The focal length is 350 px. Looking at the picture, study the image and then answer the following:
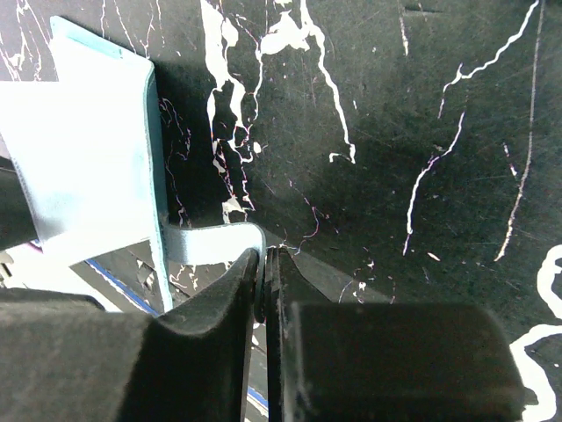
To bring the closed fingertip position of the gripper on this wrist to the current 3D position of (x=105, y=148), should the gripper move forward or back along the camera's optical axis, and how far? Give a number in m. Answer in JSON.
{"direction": "forward", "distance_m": 0.024}

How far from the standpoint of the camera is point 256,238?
0.160 metres

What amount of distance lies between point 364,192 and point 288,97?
4.3 cm

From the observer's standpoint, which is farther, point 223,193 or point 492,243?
point 223,193

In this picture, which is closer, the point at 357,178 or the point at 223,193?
the point at 357,178

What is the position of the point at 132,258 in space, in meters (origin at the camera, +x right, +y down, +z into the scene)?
(-0.128, 0.038, 0.295)

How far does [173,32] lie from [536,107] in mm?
129

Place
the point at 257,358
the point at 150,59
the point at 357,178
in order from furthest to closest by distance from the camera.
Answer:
the point at 257,358 > the point at 150,59 > the point at 357,178

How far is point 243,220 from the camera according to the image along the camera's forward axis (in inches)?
6.80

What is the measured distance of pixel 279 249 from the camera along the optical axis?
0.464 feet

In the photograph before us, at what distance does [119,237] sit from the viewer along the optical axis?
0.193 metres

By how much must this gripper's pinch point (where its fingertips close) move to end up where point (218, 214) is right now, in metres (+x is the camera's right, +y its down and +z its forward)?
(-0.026, -0.016, 0.034)

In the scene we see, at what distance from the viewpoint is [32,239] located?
0.181 metres

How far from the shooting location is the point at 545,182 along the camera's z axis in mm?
90

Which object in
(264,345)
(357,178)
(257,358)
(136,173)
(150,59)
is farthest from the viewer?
(257,358)

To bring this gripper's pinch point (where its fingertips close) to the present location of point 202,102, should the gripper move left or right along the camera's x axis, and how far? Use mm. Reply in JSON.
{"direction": "left", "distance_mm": 26}

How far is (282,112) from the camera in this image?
0.419 feet

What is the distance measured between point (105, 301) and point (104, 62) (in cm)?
31.7

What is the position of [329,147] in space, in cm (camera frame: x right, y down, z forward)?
(1.7, -2.4, 12.3)

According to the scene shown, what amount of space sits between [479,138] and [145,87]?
13.6 centimetres

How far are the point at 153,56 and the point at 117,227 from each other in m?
0.091

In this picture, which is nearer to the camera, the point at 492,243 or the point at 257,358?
the point at 492,243

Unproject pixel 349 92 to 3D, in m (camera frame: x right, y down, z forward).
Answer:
(0.021, -0.038, 0.109)

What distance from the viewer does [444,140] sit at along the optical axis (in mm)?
99

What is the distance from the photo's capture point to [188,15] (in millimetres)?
130

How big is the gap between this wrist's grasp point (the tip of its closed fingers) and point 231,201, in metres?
0.036

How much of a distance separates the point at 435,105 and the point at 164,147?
0.135m
